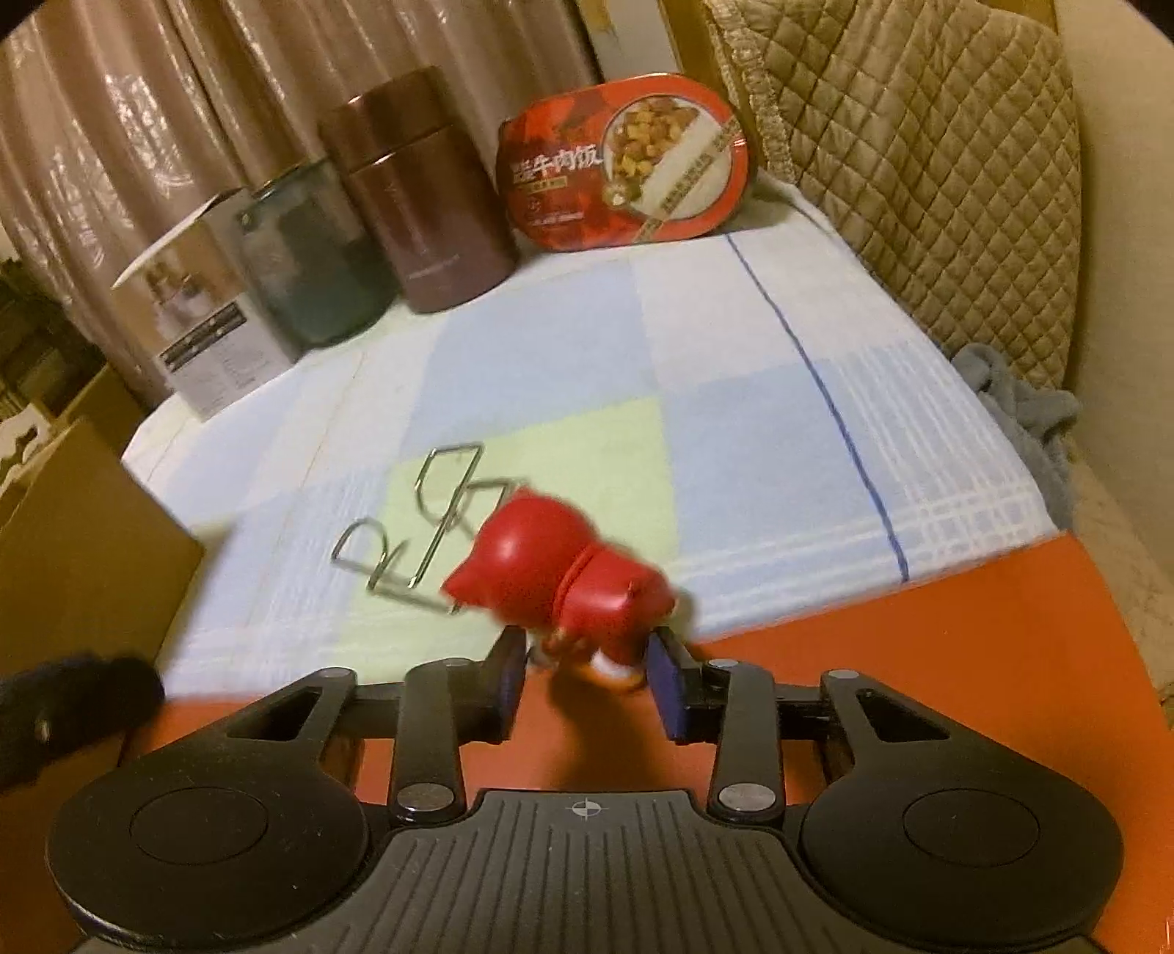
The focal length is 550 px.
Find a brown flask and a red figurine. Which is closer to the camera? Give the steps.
Brown flask: at (405, 157), depth: about 32.9 cm
Red figurine: at (540, 568), depth: about 16.5 cm
Comparison: 16.5 < 32.9
Closer: red figurine
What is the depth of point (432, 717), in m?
0.08
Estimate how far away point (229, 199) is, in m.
0.39
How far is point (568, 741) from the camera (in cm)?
16.5
